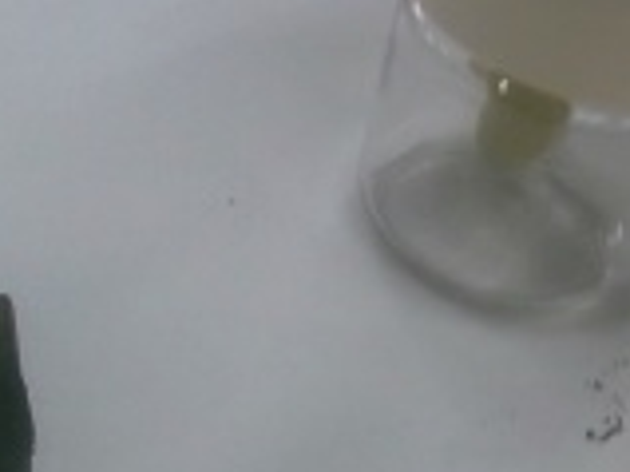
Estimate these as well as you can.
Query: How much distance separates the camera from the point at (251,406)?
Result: The point at (251,406) sits about 195 mm away.
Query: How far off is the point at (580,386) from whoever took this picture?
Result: That's 216 mm.
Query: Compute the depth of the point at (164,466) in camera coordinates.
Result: Around 180 mm.
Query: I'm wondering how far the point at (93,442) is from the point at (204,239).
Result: 68 mm
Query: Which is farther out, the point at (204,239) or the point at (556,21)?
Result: The point at (204,239) sits farther back.
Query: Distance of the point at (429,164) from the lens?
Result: Its depth is about 209 mm.
